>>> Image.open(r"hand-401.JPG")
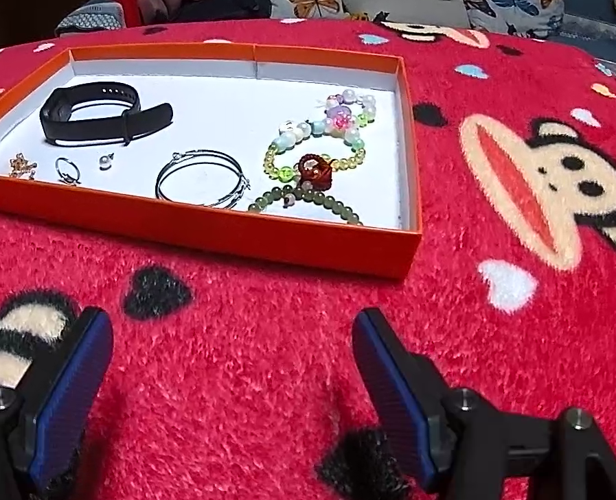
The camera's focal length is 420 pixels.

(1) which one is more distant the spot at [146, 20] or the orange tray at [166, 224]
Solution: The spot at [146, 20] is the more distant one.
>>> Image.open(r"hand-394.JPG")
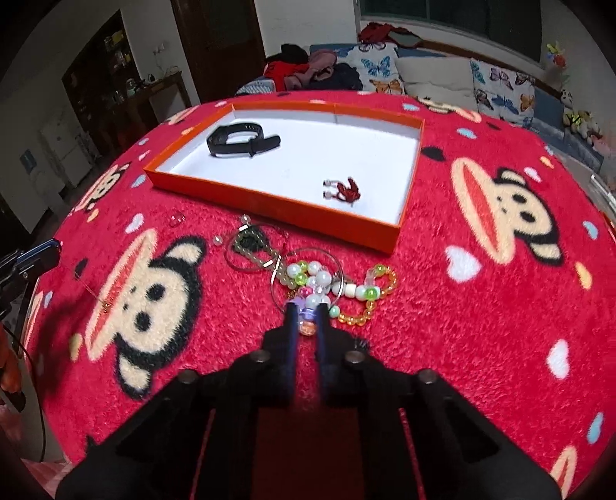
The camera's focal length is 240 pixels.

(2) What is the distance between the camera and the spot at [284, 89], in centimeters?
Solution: 116.4cm or so.
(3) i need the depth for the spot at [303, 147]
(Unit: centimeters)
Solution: The depth is 25.5cm.
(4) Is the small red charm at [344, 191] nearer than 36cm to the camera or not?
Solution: yes
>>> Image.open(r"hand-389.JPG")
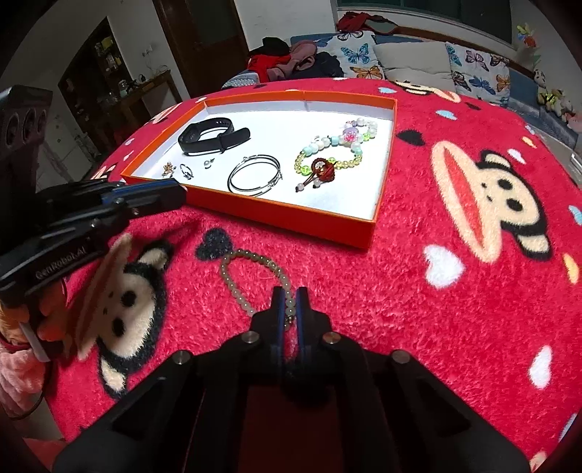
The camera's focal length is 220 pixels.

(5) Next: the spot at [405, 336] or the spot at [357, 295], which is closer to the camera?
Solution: Looks like the spot at [405, 336].
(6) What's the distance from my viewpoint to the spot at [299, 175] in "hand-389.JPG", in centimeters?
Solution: About 18.8cm from the camera.
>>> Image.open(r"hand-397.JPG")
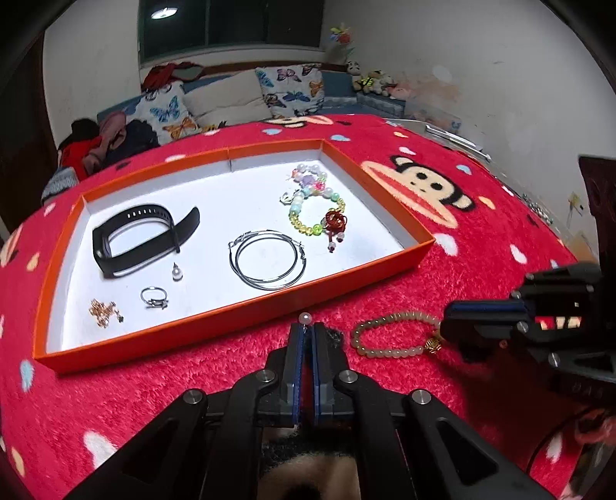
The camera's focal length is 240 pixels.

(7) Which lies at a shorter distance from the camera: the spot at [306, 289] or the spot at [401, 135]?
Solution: It looks like the spot at [306, 289] is nearer.
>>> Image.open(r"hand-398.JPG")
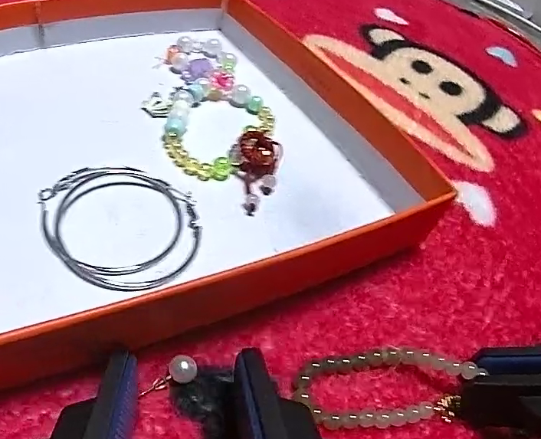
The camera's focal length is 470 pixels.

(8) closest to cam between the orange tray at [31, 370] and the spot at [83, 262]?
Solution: The orange tray at [31, 370] is closest.
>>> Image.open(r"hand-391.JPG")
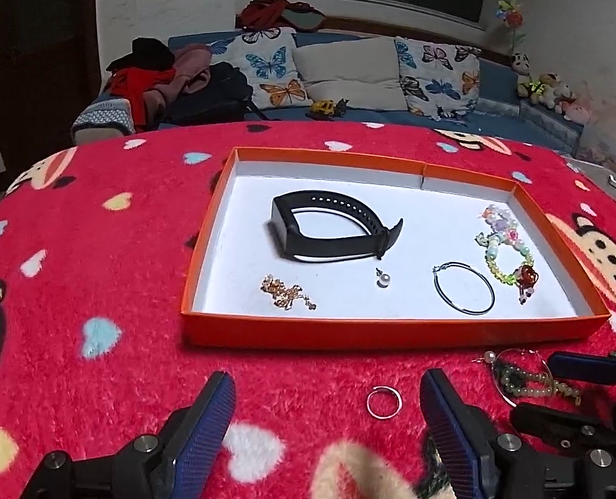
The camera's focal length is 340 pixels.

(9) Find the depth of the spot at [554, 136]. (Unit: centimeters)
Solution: Maybe 163.3cm.
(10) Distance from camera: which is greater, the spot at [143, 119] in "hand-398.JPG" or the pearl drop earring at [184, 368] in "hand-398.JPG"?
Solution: The spot at [143, 119] in "hand-398.JPG", by depth.
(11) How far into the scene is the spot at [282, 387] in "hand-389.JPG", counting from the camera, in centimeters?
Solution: It's roughly 9.8cm from the lens.
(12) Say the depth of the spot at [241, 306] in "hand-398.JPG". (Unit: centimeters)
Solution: Looks like 13.8cm.
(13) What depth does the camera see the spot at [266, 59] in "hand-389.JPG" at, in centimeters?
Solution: It's about 108.5cm away.
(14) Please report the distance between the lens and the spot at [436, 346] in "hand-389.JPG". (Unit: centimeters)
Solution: Around 9.4cm.
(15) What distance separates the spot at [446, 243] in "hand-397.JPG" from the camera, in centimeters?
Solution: The depth is 20.6cm.
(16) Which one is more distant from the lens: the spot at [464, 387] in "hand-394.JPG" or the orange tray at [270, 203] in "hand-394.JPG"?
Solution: The orange tray at [270, 203] in "hand-394.JPG", by depth.
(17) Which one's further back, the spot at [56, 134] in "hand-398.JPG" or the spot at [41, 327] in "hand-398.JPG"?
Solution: The farther one is the spot at [56, 134] in "hand-398.JPG".
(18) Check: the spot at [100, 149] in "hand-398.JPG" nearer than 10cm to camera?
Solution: no
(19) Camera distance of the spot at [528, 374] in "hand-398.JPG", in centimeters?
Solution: I'd say 13.0cm.
